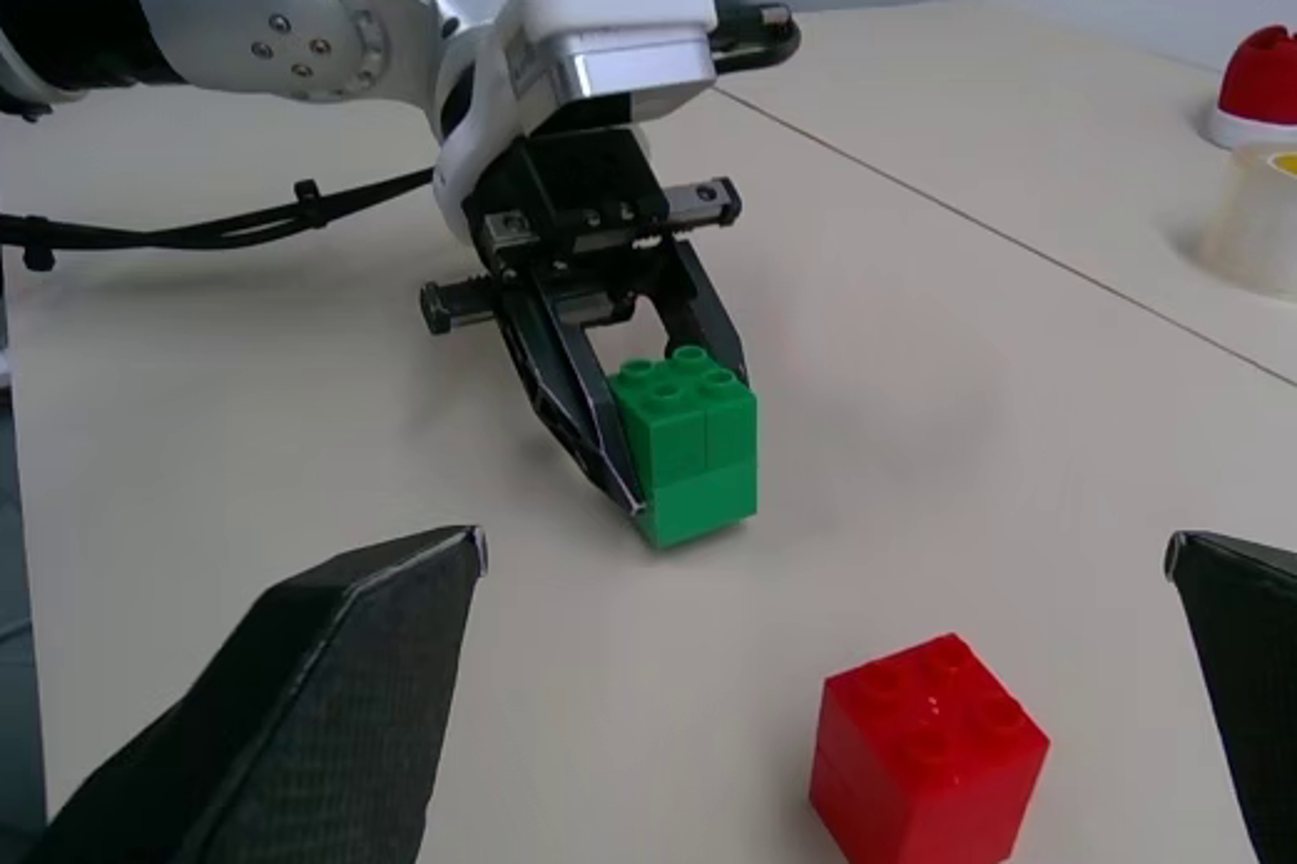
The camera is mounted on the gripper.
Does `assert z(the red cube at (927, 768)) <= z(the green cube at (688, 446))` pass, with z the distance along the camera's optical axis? Yes
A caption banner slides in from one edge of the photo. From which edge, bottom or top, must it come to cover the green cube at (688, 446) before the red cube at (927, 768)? Top
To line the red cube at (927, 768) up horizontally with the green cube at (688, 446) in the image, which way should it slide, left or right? Left
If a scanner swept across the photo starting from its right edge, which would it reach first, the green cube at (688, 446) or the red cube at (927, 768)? The red cube
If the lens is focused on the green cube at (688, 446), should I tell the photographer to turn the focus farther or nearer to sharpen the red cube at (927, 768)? Nearer
